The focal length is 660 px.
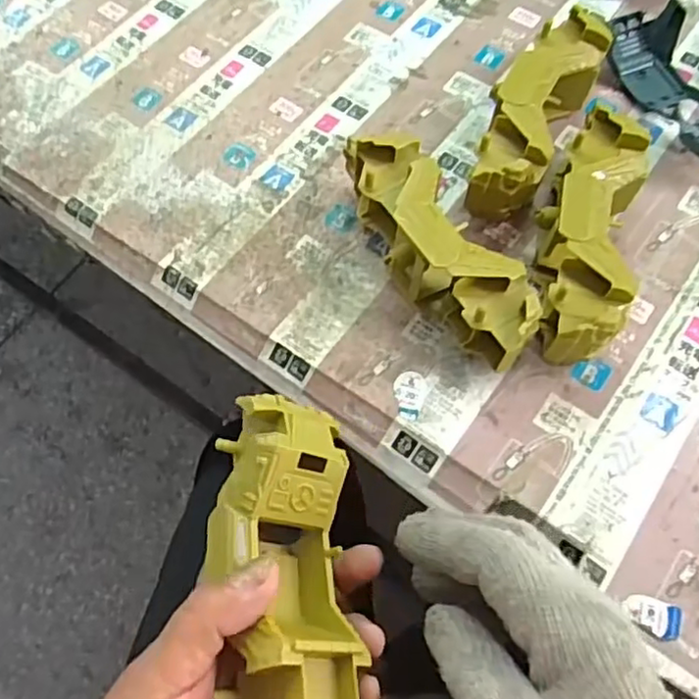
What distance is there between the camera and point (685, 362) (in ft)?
1.344

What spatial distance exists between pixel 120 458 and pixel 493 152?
2.937 feet

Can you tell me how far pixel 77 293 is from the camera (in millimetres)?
1243

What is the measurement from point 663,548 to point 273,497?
0.220 m

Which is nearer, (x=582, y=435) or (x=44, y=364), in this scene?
(x=582, y=435)

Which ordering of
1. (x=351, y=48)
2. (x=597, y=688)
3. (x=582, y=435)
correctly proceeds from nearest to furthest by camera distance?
(x=597, y=688) → (x=582, y=435) → (x=351, y=48)

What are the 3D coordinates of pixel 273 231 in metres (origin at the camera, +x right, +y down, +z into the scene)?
(-0.053, -0.081, 0.454)

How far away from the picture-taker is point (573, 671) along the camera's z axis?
0.832ft

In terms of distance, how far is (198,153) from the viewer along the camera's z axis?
48.6cm

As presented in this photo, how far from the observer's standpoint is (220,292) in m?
0.437

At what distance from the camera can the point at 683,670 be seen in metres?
0.344

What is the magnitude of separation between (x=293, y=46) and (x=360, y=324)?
0.256 m

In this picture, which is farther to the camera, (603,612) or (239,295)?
(239,295)

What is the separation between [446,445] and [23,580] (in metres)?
0.922

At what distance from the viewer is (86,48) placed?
0.537 metres

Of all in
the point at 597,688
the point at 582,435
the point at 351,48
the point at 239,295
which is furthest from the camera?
the point at 351,48

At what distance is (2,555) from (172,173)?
2.804 ft

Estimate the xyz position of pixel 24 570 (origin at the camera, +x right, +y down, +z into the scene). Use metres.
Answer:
(-0.518, 0.351, 1.048)

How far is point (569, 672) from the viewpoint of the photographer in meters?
0.255

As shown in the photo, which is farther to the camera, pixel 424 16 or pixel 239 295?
pixel 424 16

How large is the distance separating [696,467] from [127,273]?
1.243 ft

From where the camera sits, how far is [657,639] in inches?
13.83

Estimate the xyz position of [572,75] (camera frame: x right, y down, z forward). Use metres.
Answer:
(0.148, -0.182, 0.443)
